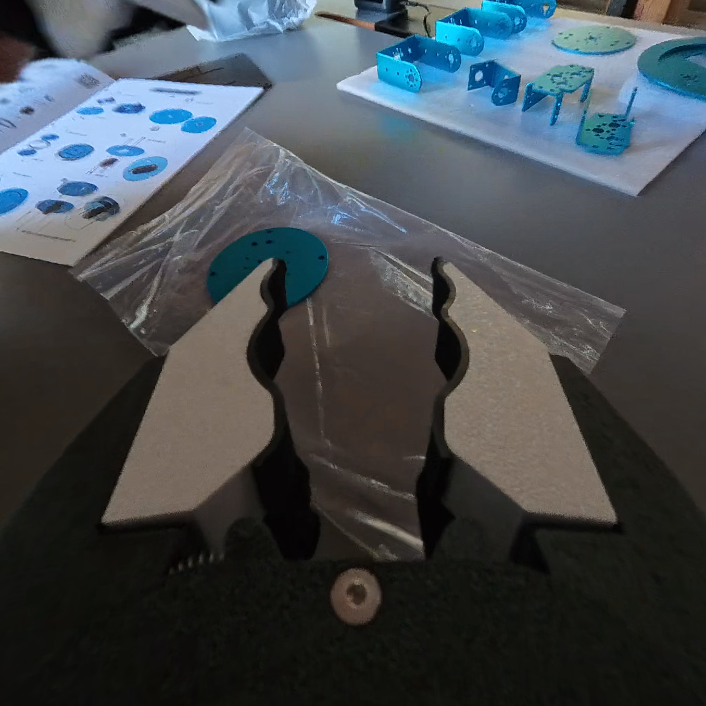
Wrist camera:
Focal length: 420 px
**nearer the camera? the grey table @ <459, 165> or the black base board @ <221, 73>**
the grey table

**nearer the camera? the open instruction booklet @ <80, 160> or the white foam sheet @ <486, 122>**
the white foam sheet

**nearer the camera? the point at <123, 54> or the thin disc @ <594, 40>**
the thin disc @ <594, 40>

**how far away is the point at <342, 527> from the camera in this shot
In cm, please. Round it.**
18 cm

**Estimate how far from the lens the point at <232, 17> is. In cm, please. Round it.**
52 cm

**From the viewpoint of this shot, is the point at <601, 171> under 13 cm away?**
no

